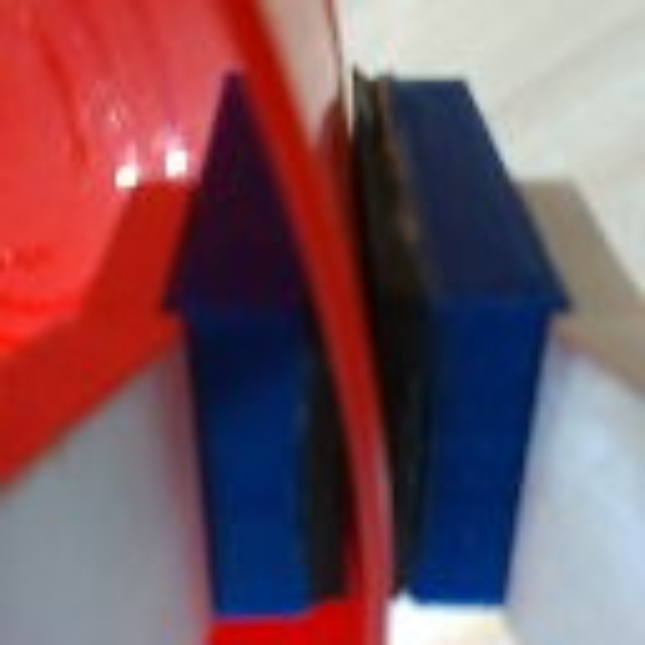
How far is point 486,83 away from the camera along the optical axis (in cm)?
16.0

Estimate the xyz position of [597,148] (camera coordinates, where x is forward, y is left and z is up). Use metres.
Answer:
(0.172, -0.075, 0.035)

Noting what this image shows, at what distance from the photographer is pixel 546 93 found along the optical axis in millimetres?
162

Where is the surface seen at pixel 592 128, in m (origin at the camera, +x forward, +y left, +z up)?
(0.168, -0.072, 0.039)

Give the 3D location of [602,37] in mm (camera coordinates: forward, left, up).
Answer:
(156, -69, 53)

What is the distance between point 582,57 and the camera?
0.16m

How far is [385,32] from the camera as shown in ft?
0.49

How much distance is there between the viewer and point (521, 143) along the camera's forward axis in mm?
169

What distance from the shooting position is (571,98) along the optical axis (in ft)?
0.54

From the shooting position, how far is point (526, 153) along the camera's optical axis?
0.17m

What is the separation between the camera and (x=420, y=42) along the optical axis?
0.501ft

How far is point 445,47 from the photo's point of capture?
0.15 metres
